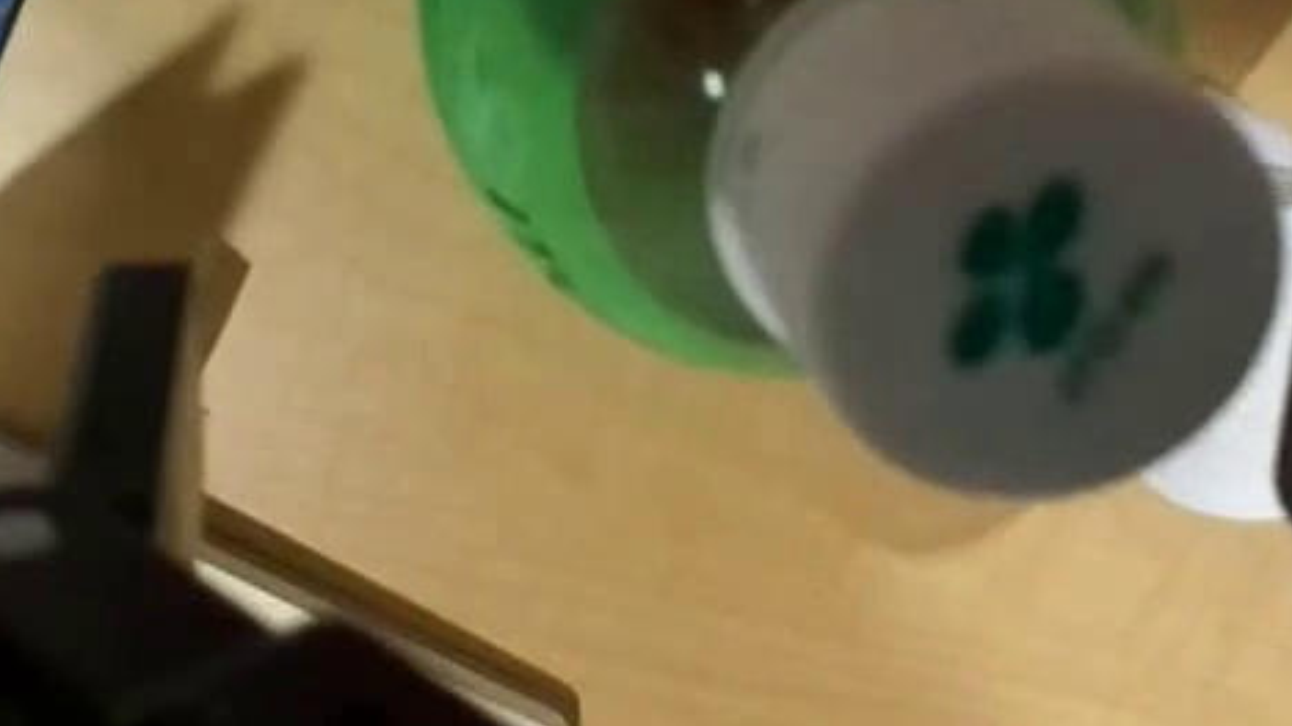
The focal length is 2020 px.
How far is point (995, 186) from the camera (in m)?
0.119
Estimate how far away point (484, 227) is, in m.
0.340
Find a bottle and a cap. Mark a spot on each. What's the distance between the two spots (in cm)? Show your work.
Bottle: pixel (837, 136), depth ~ 12.4 cm
Cap: pixel (995, 241), depth ~ 12.0 cm
Gap in the image plane ~ 1.1 cm
Depth gap = 12.4 - 12.0 = 0.4 cm
Distance = sqrt(gap in the image plane**2 + depth gap**2) = sqrt(1.1**2 + 0.4**2) = 1.2 cm
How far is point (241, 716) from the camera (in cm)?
9.2
